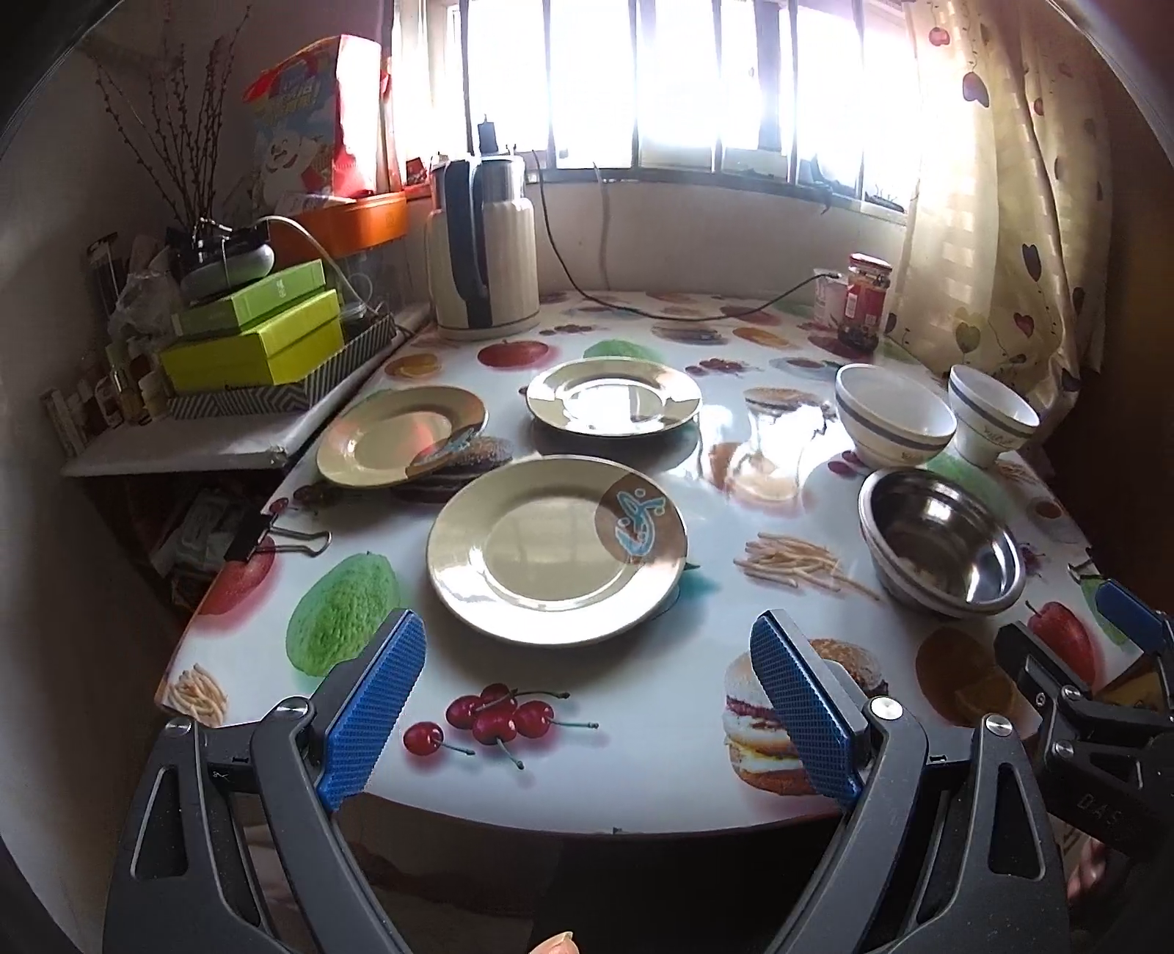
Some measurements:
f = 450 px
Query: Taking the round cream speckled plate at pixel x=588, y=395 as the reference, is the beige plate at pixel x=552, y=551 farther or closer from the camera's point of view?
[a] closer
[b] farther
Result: [a]
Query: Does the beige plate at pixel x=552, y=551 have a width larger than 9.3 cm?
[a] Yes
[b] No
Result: [a]
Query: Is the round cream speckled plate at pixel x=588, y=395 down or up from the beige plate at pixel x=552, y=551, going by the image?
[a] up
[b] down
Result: [a]
